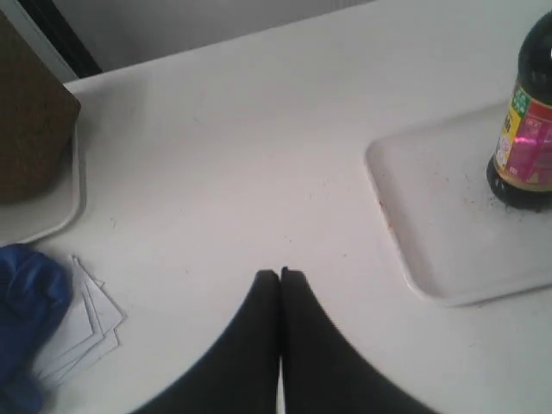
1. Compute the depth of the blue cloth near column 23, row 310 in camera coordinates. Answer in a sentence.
The distance from the camera to the blue cloth near column 23, row 310 comes out to 0.424 m.
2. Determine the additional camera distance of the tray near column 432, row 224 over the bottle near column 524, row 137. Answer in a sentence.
The distance from the camera to the tray near column 432, row 224 minus the distance to the bottle near column 524, row 137 comes out to 0.079 m.
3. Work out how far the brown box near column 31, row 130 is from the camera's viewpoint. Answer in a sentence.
From where the picture was taken, the brown box near column 31, row 130 is about 0.494 m away.
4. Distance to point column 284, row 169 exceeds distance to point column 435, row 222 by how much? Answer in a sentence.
Along the optical axis, point column 284, row 169 is offset behind point column 435, row 222 by 0.079 m.
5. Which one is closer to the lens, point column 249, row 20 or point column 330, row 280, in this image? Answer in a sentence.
Comparing how far point column 249, row 20 and point column 330, row 280 are from the camera, the nearer is point column 330, row 280.
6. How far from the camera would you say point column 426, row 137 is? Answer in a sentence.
In this image, the depth of point column 426, row 137 is roughly 0.453 m.
